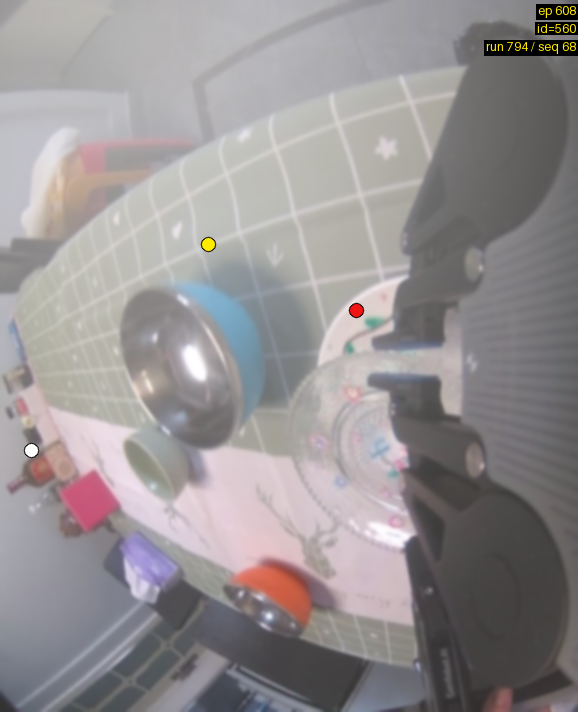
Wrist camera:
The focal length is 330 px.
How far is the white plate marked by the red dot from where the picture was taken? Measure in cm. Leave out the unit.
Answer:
19.6
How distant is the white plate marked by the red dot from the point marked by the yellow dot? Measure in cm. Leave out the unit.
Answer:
14.1
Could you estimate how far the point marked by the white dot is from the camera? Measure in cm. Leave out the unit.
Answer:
78.7
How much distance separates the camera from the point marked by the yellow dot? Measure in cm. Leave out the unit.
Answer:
25.6
